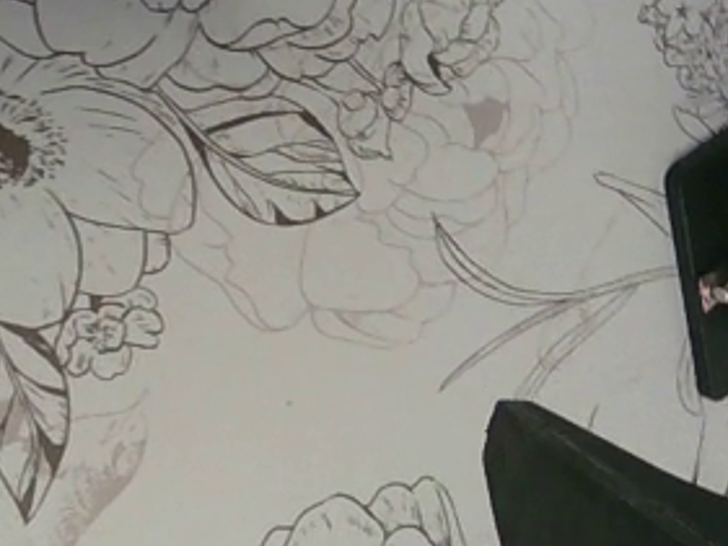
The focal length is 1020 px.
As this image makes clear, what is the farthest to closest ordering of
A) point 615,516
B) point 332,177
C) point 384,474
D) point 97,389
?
point 384,474 → point 332,177 → point 97,389 → point 615,516

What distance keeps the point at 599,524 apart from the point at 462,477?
0.594 ft

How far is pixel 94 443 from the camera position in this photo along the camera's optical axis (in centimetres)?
21.8

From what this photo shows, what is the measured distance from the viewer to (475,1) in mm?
249

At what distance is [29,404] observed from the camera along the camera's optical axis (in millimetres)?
207

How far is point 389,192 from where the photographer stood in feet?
0.816

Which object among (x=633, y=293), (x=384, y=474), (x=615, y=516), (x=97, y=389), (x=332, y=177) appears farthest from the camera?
(x=633, y=293)

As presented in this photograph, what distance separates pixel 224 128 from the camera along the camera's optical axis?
0.713 ft

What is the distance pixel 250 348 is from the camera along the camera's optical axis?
0.776 feet

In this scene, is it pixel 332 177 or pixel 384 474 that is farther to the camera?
pixel 384 474

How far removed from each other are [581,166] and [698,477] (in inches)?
5.21

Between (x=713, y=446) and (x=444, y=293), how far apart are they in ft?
0.462

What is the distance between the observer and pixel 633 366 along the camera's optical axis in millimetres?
321

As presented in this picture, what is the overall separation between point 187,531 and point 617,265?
14.6cm

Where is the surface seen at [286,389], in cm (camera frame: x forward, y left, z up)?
(24.6, 1.9, -2.8)

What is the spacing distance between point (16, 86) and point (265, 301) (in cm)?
7.7

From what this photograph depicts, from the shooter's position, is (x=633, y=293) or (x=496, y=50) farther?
(x=633, y=293)

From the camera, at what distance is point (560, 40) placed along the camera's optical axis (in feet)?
0.881

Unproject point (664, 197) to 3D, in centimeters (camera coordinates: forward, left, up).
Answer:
(30.8, -8.5, 2.1)

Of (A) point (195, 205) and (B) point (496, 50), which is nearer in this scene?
(A) point (195, 205)

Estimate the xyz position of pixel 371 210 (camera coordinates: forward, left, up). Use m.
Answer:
(0.247, -0.001, 0.015)

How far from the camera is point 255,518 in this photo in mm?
251

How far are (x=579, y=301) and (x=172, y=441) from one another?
0.128 m
